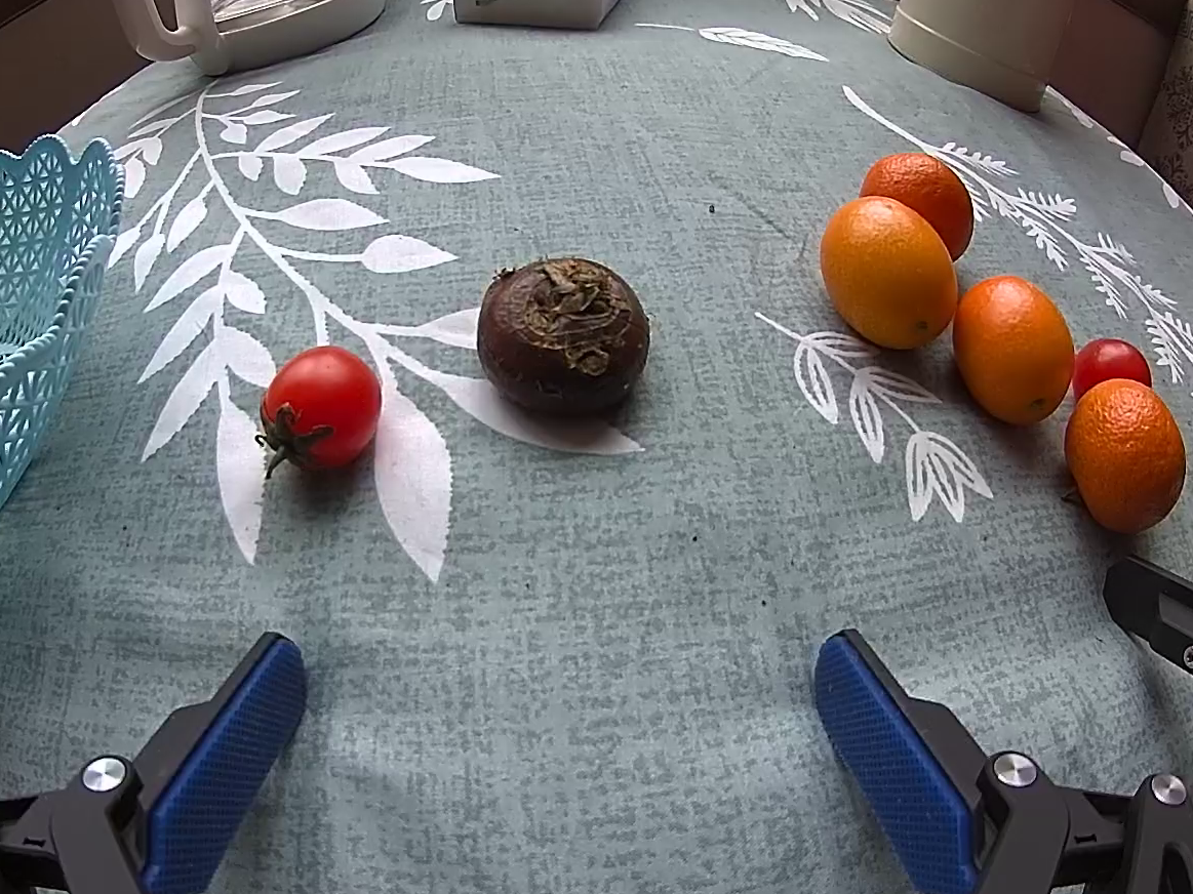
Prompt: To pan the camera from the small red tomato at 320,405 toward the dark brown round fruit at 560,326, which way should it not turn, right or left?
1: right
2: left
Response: 2: left

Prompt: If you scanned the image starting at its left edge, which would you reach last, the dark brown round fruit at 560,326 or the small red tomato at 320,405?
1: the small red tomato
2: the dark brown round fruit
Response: 2: the dark brown round fruit

